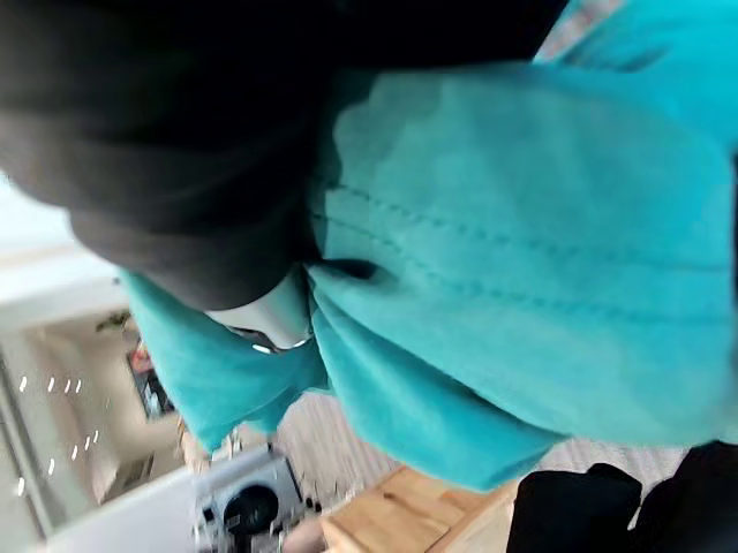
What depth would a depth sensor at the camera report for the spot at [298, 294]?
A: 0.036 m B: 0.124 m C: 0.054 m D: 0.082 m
D
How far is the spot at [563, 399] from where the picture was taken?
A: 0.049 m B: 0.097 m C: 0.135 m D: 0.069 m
D
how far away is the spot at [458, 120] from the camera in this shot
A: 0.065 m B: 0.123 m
A
